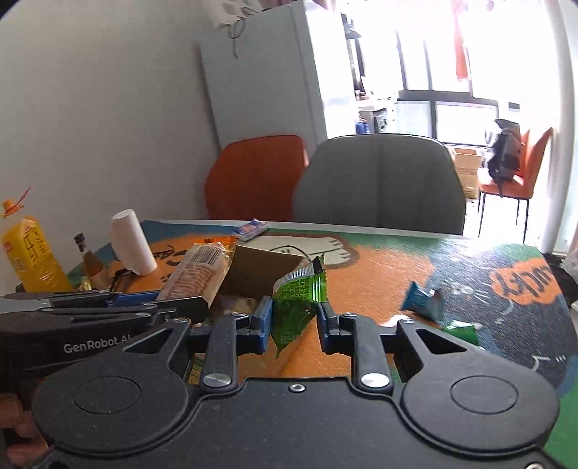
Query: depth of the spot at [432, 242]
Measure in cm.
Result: 47.0 centimeters
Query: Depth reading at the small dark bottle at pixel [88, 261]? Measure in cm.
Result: 45.4 centimeters
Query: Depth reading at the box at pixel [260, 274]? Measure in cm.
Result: 36.9 centimeters
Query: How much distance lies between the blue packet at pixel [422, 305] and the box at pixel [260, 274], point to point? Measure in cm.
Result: 22.4 centimeters
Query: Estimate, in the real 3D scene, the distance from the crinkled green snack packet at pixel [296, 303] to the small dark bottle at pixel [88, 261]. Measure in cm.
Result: 55.7 centimeters
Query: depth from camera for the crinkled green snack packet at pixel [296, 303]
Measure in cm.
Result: 12.5 centimeters
